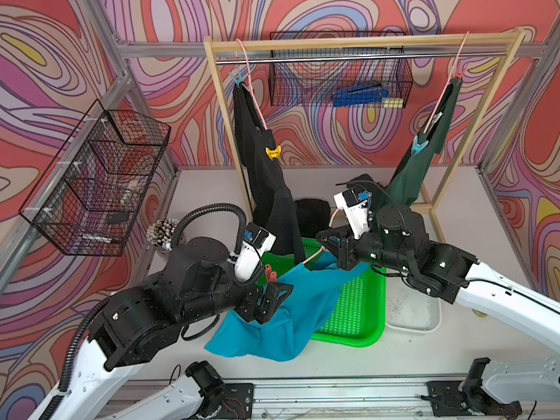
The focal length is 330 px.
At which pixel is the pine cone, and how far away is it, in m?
(154, 232), 0.824 m
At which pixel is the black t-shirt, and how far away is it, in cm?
(278, 222), 68.1 cm
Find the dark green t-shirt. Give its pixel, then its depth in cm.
(402, 188), 67.2 cm
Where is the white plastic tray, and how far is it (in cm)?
(408, 308), 89.3 cm
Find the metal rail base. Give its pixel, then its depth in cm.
(313, 415), 74.3 cm
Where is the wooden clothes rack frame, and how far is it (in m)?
(212, 45), 0.606 m
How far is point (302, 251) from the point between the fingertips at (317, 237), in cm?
8.3
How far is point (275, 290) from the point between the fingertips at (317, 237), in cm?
19.2
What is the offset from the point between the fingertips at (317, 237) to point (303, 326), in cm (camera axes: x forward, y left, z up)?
8.4, 3.1, -22.0
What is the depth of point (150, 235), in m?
0.822
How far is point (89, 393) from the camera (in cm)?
37.4
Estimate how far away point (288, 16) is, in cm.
87.0
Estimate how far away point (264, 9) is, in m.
0.858
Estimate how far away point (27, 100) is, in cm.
64.0
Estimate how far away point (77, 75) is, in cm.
78.0
